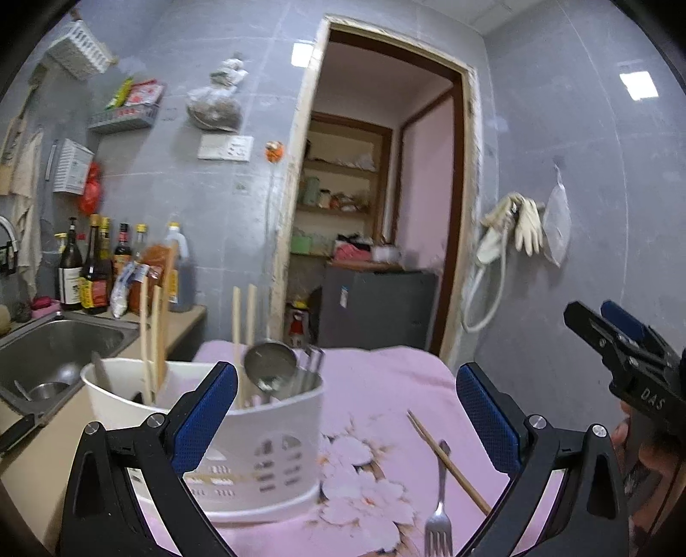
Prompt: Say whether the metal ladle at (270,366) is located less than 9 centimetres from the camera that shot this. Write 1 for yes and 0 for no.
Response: 0

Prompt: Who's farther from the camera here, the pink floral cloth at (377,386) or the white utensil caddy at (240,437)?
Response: Of the pink floral cloth at (377,386) and the white utensil caddy at (240,437), the one farther from the camera is the pink floral cloth.

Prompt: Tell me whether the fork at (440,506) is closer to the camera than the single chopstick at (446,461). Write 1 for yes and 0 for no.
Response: 1

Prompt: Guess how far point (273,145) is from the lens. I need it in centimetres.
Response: From where the picture was taken, point (273,145) is about 69.9 centimetres away.

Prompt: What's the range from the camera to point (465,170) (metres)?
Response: The range from the camera to point (465,170) is 0.961 metres.

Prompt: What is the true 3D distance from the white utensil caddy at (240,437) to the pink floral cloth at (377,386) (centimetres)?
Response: Taking depth into account, the white utensil caddy at (240,437) and the pink floral cloth at (377,386) are 31.9 centimetres apart.

